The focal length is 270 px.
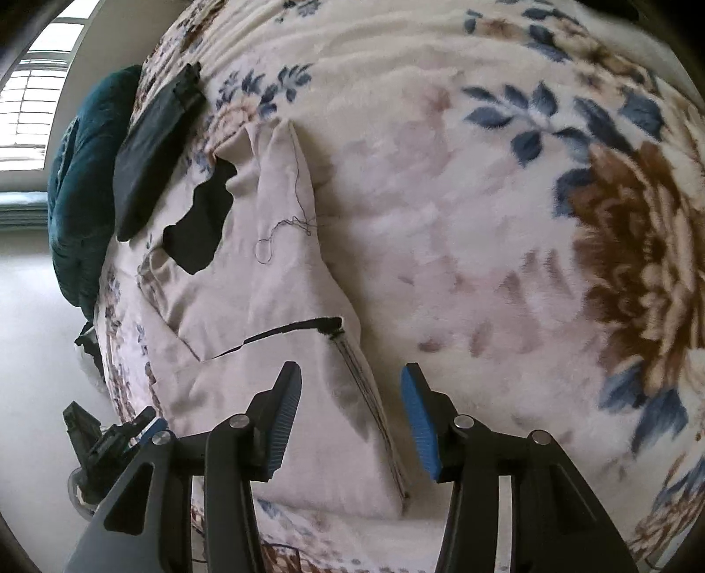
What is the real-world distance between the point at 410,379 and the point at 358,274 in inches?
3.93

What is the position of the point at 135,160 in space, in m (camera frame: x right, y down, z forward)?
(-0.403, -0.263, 0.341)

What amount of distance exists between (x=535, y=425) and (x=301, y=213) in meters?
0.22

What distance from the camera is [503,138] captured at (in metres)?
0.13

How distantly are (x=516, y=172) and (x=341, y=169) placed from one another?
124 mm

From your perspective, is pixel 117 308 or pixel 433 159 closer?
pixel 433 159

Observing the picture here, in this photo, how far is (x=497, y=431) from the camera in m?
0.14

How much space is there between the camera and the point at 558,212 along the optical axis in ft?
0.39

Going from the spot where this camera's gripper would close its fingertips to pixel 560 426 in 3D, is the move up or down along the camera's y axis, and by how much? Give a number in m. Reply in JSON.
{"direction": "down", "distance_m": 0.046}

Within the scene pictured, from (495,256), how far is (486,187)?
4.3 centimetres

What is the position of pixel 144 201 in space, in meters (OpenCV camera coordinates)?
(-0.362, -0.174, 0.354)

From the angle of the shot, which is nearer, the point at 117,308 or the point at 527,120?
the point at 527,120

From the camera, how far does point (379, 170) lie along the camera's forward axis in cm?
17.3

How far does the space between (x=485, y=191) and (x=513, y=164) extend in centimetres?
2.7

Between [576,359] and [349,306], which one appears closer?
[576,359]

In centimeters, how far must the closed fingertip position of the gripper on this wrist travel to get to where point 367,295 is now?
7.0

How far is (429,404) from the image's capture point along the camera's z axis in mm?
87

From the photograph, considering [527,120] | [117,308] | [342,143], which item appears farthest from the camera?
[117,308]

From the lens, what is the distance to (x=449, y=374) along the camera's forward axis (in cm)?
16.2

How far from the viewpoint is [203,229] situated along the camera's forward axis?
0.28 metres

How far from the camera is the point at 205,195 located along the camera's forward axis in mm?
282

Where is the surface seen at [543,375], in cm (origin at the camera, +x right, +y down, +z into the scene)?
(11.8, 4.6, 13.1)

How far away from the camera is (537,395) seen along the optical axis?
132 mm

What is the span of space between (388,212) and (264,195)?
113 mm

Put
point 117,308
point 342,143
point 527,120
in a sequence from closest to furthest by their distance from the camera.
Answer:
point 527,120, point 342,143, point 117,308

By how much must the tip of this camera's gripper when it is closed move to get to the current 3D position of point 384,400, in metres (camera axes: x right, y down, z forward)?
(0.024, 0.036, 0.056)

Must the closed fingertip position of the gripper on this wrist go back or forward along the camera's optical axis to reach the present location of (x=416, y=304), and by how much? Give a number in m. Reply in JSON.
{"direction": "forward", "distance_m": 0.041}
